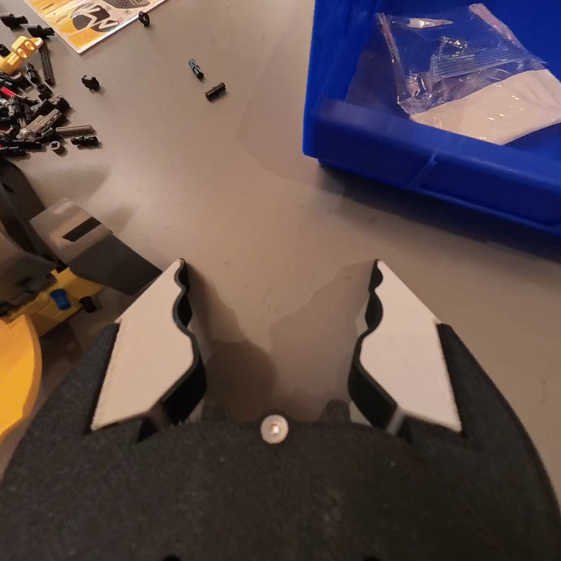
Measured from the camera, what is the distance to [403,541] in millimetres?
38

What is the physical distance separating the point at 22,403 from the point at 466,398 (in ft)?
0.465

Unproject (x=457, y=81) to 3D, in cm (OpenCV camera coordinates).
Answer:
(12.8, -14.4, 17.0)

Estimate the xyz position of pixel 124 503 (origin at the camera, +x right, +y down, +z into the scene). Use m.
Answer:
(-0.028, 0.040, 0.042)

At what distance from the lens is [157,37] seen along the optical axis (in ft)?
0.628

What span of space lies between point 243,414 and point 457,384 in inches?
4.12

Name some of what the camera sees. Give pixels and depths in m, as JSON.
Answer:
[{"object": "grey tabletop", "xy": [273, 188], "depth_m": 0.162}]

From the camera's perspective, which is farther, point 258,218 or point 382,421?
point 258,218

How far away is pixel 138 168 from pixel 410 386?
0.199 metres

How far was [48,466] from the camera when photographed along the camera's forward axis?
1.95 inches

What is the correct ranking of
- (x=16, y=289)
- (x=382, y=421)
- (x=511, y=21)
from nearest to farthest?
(x=382, y=421) → (x=16, y=289) → (x=511, y=21)

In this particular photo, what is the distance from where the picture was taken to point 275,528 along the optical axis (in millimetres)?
39

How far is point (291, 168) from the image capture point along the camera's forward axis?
0.541 ft

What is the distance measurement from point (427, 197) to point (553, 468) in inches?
6.47

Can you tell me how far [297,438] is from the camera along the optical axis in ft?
0.167

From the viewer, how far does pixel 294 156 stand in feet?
0.548

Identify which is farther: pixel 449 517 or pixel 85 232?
pixel 85 232

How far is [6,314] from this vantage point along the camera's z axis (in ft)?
0.353
